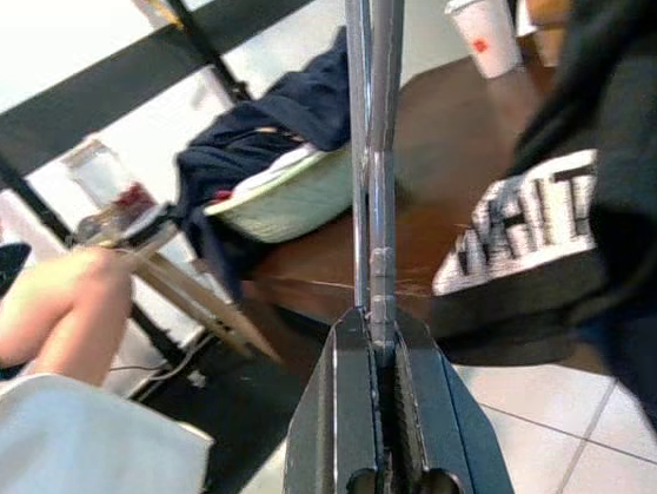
Give me the direct distance from pixel (246,249) to pixel (506,26). [metres] About 0.498 m
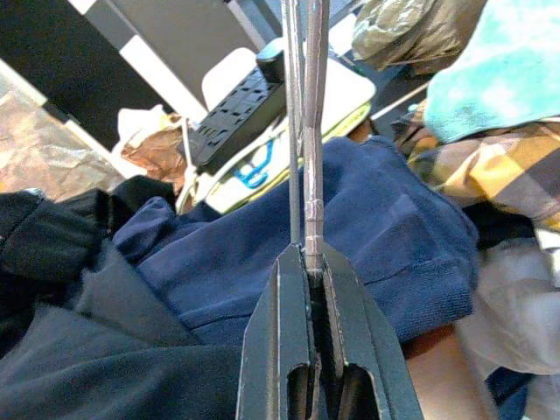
Give me the direct distance from pixel (523,100) to pixel (169,192). [metres] About 0.313 m
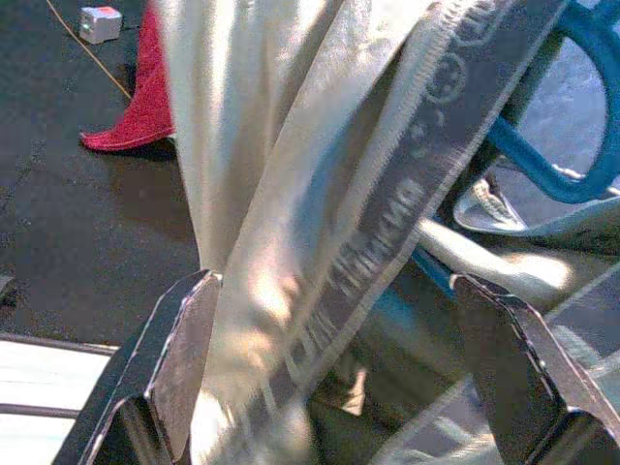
Give me the direct distance from pixel (152,404) to pixel (490,306). [metres] About 0.072 m
